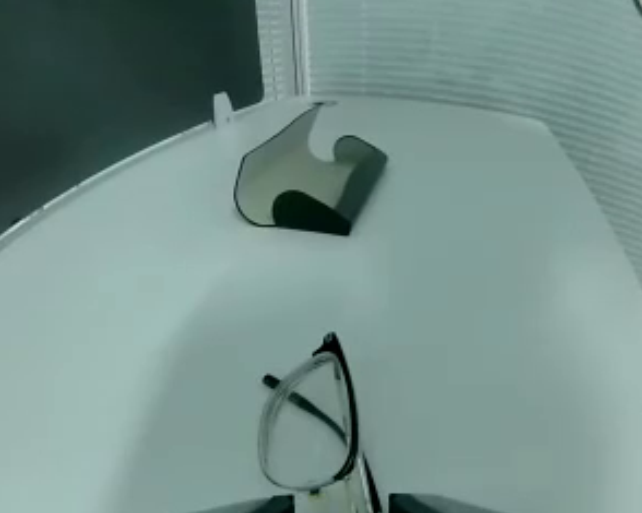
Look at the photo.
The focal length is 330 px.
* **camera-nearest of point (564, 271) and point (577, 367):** point (577, 367)
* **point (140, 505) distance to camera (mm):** 96
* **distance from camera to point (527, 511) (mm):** 85
